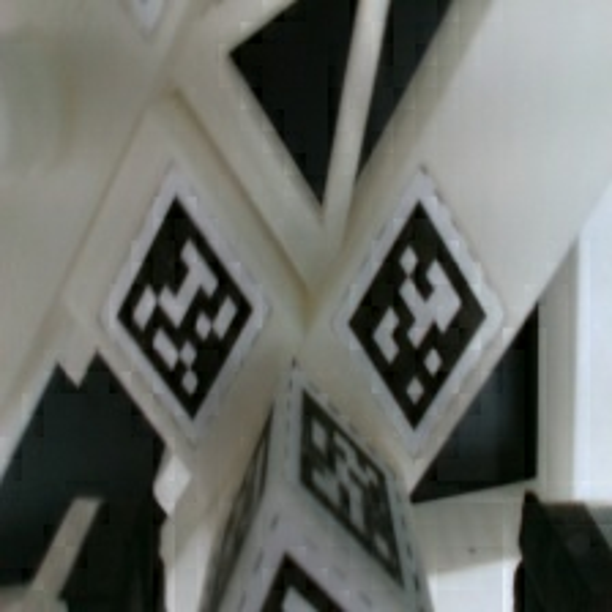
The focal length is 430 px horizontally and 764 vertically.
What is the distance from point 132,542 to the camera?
0.241 feet

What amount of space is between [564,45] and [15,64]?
0.330 ft

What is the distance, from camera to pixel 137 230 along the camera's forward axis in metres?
0.088

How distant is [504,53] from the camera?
0.082m

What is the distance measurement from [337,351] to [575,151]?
0.051 metres

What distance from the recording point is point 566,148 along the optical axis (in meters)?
0.084

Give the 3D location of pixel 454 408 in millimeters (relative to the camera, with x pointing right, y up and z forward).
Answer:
(31, -13, 94)

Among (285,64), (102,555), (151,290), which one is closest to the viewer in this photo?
(102,555)

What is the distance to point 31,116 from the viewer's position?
0.078 metres

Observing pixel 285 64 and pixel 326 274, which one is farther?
pixel 285 64

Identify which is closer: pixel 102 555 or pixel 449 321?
pixel 102 555

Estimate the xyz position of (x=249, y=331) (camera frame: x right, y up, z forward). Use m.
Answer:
(-0.013, -0.004, 0.092)

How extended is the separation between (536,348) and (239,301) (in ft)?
0.510

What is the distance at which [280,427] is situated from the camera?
0.078 meters

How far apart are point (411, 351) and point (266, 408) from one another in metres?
0.032

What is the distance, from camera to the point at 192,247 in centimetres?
8.9

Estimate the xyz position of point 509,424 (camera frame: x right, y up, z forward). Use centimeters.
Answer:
(9.2, -3.2, 20.1)

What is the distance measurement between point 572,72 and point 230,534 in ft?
0.268

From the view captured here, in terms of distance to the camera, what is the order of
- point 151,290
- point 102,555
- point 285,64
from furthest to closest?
point 285,64, point 151,290, point 102,555

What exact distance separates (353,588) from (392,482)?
29mm

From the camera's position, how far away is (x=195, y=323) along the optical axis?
0.092m

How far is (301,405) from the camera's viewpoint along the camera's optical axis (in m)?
0.084
